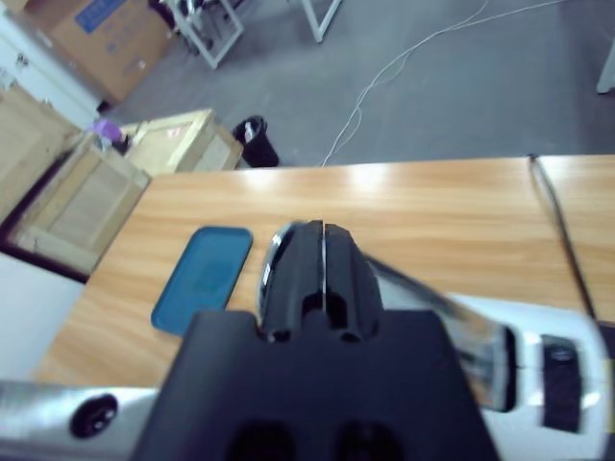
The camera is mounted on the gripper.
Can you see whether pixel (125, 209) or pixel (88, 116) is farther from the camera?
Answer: pixel (88, 116)
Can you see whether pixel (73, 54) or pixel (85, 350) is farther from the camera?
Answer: pixel (73, 54)
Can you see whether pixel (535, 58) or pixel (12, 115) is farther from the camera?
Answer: pixel (535, 58)
